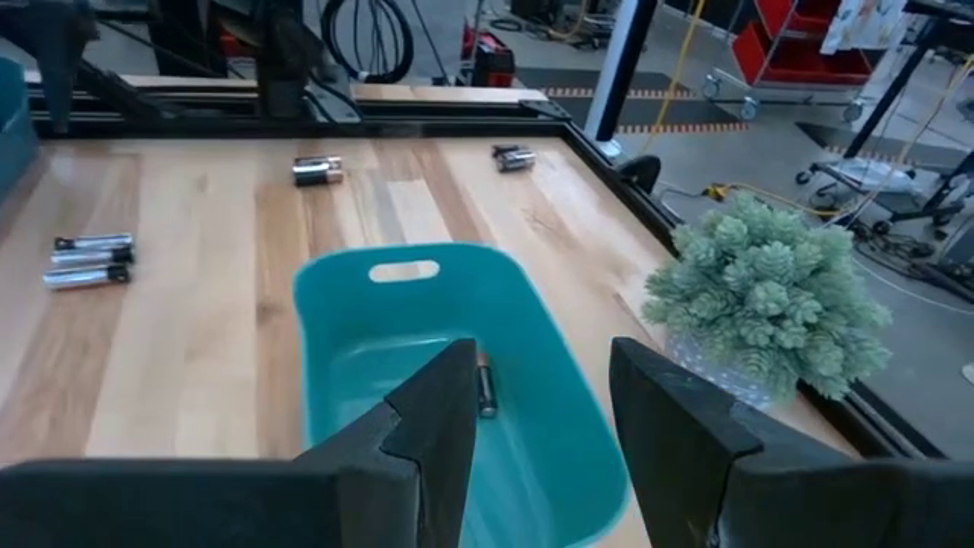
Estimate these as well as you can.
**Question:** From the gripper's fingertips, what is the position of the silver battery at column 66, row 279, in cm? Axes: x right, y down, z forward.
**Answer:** (-31.8, -1.7, 24.2)

